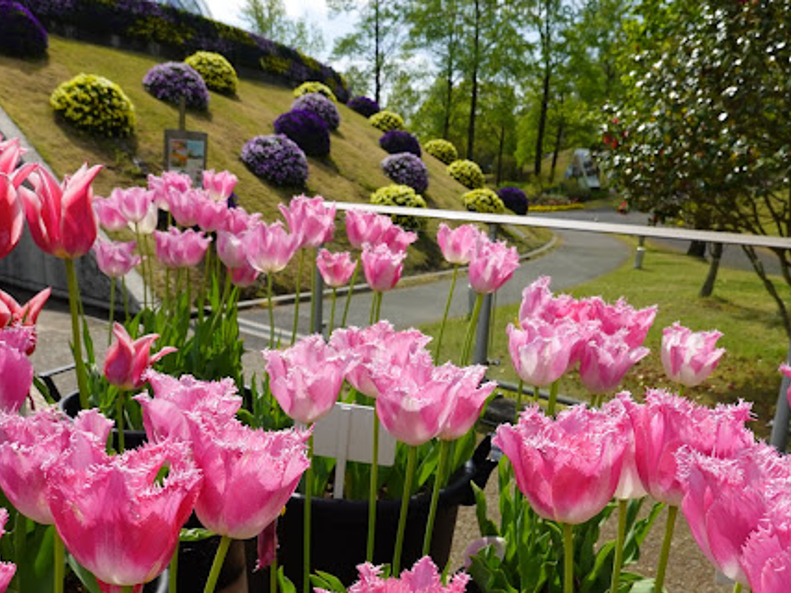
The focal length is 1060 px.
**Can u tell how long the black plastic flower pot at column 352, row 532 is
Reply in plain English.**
About 1.1 feet.

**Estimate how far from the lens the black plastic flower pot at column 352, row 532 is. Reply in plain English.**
4.0 feet, roughly.

